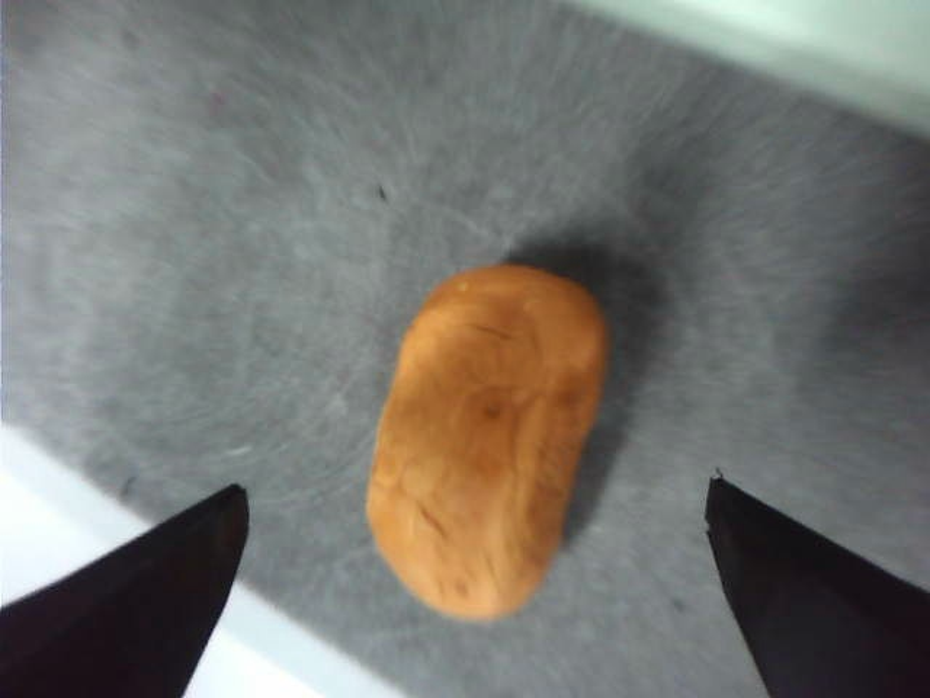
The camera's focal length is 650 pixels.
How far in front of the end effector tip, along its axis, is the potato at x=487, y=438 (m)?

0.024

